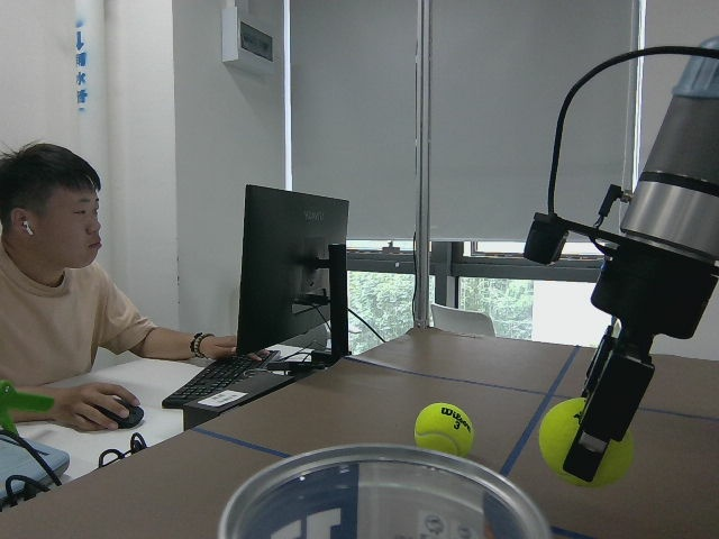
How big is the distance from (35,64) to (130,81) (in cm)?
45.7

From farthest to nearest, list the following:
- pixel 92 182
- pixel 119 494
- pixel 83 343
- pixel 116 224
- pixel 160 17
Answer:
pixel 116 224 > pixel 160 17 > pixel 83 343 > pixel 92 182 > pixel 119 494

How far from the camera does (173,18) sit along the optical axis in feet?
7.000

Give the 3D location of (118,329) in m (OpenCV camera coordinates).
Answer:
(-0.626, 0.150, 1.354)

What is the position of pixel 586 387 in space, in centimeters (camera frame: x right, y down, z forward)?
(18.1, 9.3, 41.4)

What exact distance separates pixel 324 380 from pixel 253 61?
2049mm

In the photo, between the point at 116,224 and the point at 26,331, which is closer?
the point at 26,331

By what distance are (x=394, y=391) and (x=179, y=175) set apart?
1.683 metres

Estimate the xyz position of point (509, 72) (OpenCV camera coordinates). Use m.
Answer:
(0.699, -0.930, 2.431)

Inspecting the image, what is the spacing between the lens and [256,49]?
253.5 centimetres

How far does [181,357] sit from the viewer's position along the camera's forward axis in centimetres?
141.3

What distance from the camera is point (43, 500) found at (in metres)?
0.517

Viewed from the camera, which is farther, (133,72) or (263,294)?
(133,72)

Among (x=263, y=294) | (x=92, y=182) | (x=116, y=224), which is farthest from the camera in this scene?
(x=116, y=224)

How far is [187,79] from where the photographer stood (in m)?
2.215

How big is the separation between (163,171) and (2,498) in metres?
1.751

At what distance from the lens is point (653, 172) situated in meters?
0.370

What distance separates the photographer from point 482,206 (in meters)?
2.539

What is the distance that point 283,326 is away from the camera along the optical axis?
1.095m

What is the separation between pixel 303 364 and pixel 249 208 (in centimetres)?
42.3

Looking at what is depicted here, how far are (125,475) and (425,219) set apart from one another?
95.4 cm

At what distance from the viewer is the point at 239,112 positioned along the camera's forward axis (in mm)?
2537

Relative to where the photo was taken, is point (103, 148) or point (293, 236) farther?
point (103, 148)
